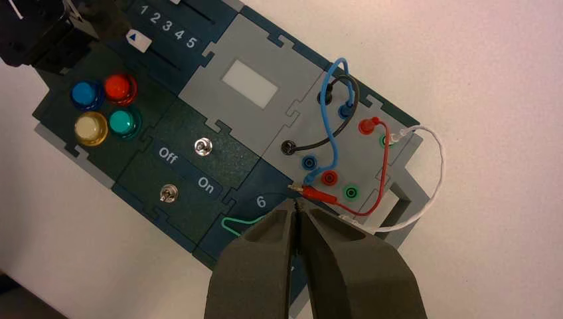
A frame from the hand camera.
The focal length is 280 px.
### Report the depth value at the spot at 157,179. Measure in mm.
Around 262 mm

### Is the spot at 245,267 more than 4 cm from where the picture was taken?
Yes

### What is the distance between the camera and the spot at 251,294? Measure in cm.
Around 7 cm

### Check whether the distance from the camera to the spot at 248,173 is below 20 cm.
No

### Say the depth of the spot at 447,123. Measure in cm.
Around 33 cm

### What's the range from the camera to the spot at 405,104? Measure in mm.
Around 335 mm

